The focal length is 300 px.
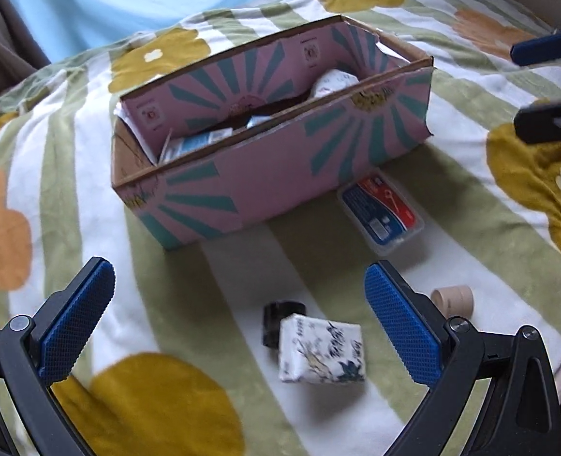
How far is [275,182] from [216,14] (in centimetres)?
65.9

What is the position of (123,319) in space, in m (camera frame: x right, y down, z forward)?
(-0.145, 0.094, 0.249)

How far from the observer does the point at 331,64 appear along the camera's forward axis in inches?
14.34

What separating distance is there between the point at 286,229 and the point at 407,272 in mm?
122

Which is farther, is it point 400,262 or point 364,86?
point 400,262

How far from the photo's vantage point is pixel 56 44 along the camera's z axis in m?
0.70

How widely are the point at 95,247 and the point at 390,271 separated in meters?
0.31

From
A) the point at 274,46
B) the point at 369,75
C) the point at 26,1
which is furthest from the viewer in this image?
the point at 26,1

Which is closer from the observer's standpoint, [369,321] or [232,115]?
[369,321]

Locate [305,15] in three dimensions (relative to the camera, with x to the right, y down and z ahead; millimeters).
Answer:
(77, -506, 589)

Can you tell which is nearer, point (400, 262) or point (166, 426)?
point (166, 426)

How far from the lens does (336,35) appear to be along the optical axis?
33.4 cm

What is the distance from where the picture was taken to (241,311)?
253mm

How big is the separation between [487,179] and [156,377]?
37.2 centimetres

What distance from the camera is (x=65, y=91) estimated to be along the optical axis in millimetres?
515

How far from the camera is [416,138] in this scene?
0.951ft

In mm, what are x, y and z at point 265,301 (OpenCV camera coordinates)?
(-12, 64, 256)

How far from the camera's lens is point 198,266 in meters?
0.27

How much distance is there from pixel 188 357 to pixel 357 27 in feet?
1.32

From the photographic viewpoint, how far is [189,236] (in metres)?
0.28

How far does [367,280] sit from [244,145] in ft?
0.46

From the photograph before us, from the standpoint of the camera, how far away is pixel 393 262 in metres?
0.26

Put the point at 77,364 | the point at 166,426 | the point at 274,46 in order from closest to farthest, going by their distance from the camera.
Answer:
1. the point at 166,426
2. the point at 77,364
3. the point at 274,46
